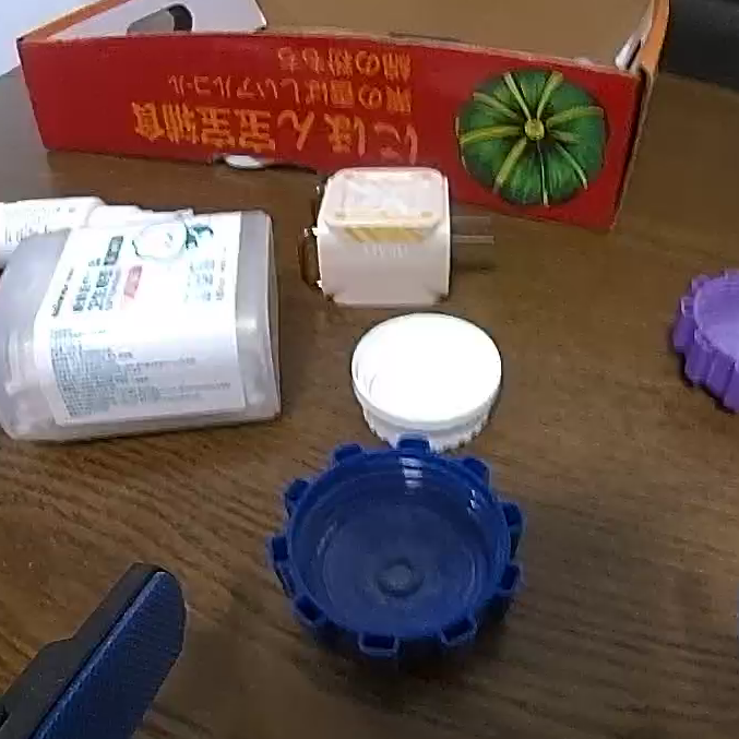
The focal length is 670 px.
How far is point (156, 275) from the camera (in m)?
0.163
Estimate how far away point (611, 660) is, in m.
0.138
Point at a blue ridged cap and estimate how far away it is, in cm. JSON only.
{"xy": [393, 557], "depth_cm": 14.8}
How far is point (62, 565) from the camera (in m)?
0.145
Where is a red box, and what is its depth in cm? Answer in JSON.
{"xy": [508, 80], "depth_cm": 23.0}
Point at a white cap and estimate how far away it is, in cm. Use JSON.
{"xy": [422, 370], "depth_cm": 18.0}
